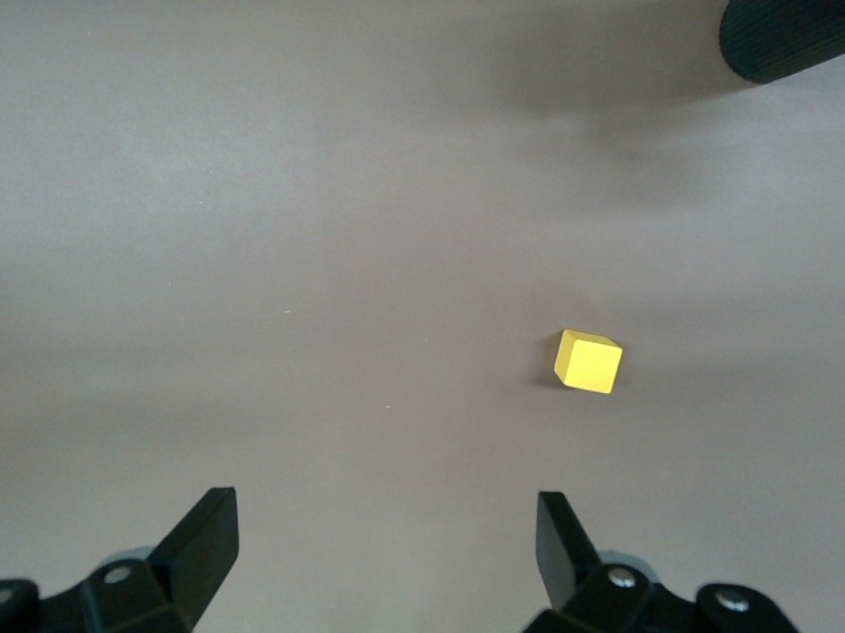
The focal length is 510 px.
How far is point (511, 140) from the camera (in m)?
0.517
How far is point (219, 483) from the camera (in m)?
0.605
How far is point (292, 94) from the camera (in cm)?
51.1
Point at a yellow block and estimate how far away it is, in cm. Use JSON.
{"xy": [588, 356], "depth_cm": 51.0}
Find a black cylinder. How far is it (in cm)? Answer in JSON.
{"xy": [773, 40], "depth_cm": 42.0}
